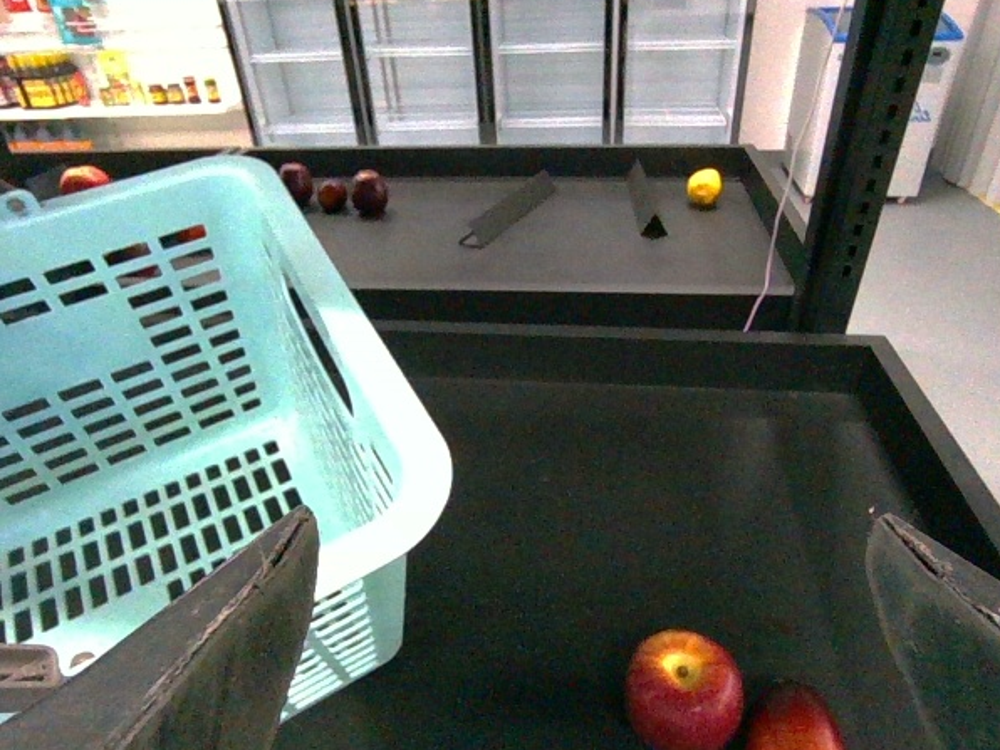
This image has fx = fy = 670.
Input: up or down in the image to move the gripper toward the apple?
Output: down
Input: Please indicate whether the gripper jaws are to the right or left of the basket at (166, 361) in the image.
Output: right
Input: In this photo, is the apple on the right or the left side of the gripper?
Output: right
